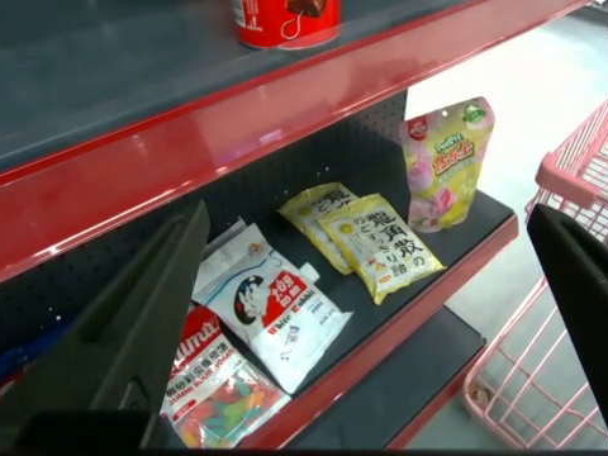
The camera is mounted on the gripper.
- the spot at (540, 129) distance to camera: 183.2 cm
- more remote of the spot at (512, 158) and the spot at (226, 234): the spot at (512, 158)
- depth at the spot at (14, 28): 32.1 cm
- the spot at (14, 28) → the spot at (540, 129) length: 201.1 cm
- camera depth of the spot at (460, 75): 217.3 cm
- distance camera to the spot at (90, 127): 20.5 cm
